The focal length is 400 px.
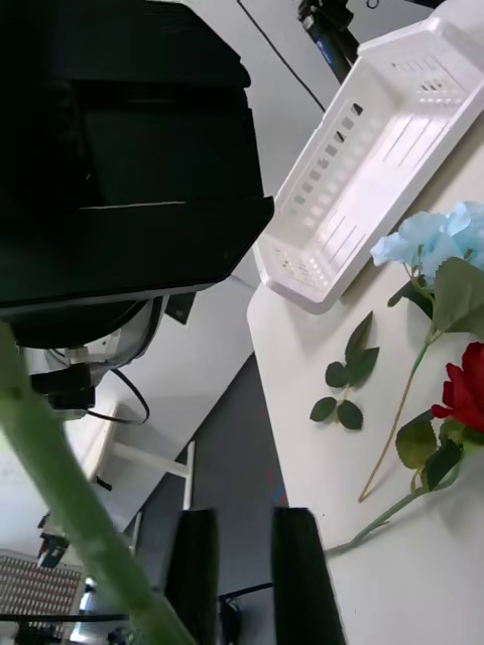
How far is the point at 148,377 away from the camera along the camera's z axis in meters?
2.929

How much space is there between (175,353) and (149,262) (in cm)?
280.3

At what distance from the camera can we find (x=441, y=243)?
0.321 m

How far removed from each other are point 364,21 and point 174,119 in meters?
2.345

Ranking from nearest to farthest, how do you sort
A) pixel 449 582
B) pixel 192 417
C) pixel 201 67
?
pixel 201 67 < pixel 449 582 < pixel 192 417

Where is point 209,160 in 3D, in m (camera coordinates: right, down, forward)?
(-0.007, -0.038, 0.093)

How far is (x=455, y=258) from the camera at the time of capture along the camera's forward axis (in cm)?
29.9

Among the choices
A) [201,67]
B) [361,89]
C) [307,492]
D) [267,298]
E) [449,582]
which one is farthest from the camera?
[267,298]

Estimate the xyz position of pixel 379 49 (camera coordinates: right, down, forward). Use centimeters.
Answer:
(19.2, -37.0, 52.8)

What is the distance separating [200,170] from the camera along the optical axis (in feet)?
0.303

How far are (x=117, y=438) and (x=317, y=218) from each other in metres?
2.911

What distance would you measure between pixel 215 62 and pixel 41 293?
6.5cm

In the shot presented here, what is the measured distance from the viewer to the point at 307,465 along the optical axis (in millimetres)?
501

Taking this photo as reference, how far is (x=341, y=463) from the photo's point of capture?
0.446 m

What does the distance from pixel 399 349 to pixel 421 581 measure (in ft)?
0.728

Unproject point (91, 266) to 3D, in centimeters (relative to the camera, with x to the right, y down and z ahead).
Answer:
(-3.1, -1.2, 8.5)

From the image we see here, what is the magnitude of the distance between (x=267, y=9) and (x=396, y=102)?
1.721 m

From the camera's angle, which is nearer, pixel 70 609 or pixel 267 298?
pixel 267 298

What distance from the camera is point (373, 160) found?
2.195ft

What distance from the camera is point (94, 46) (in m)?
0.081

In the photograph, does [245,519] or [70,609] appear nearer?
[245,519]

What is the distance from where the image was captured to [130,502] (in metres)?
3.510

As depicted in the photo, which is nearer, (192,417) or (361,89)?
(361,89)
